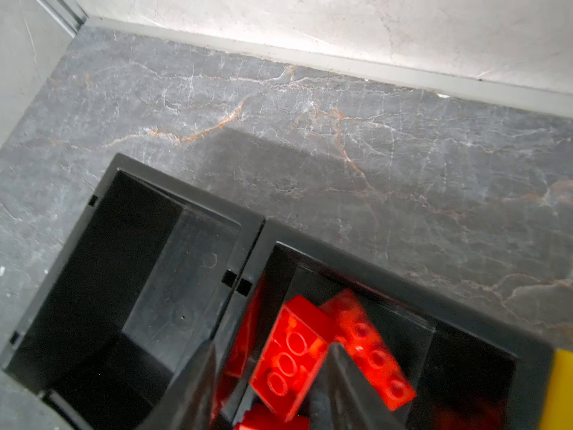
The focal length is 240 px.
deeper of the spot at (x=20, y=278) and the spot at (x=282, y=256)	spot at (x=20, y=278)
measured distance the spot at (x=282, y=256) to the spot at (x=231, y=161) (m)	0.130
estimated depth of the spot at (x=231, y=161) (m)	0.233
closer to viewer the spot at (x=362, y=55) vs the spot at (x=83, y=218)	spot at (x=83, y=218)
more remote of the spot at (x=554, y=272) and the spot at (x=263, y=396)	spot at (x=554, y=272)
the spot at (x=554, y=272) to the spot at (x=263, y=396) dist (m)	0.192
